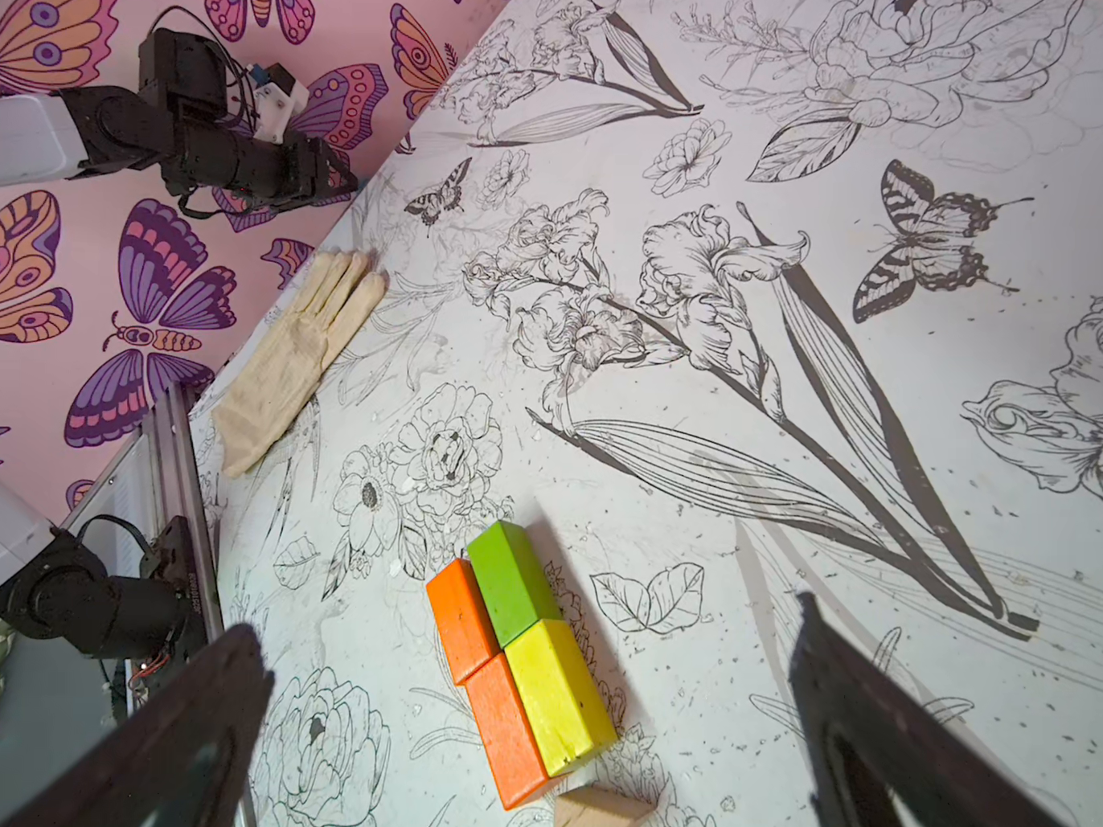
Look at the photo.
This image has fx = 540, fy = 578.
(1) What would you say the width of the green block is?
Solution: 1.5 inches or so.
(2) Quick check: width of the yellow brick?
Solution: About 1.5 inches.
